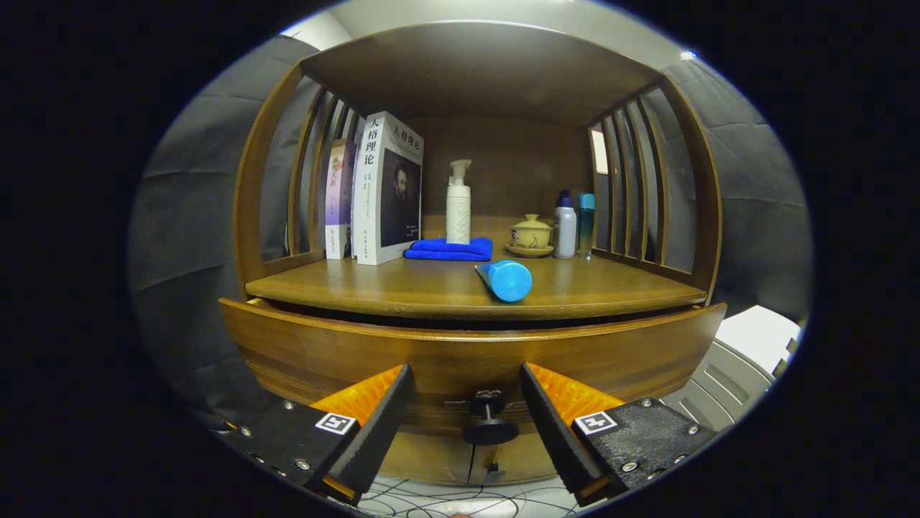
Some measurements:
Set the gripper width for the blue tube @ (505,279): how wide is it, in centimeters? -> 3.6 cm
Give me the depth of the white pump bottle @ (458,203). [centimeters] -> 39.4 cm
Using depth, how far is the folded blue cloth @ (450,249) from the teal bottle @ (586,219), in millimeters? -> 269 mm
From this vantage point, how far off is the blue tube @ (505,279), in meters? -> 0.175 m
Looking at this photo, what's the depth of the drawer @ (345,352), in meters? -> 0.139 m
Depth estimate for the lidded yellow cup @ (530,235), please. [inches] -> 15.2 in
